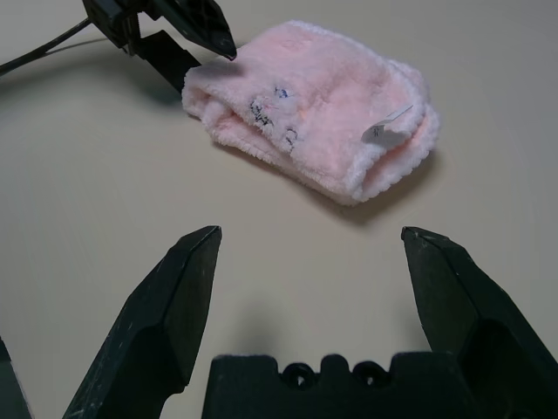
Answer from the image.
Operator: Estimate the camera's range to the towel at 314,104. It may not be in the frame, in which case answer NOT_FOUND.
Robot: It's 23.9 cm away.
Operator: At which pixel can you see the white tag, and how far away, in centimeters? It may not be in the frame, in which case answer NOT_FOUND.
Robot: 385,131, 19.9 cm
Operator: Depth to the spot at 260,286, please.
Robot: Roughly 16.3 cm from the viewpoint.
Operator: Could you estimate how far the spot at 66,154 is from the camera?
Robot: It's roughly 22.2 cm from the lens.
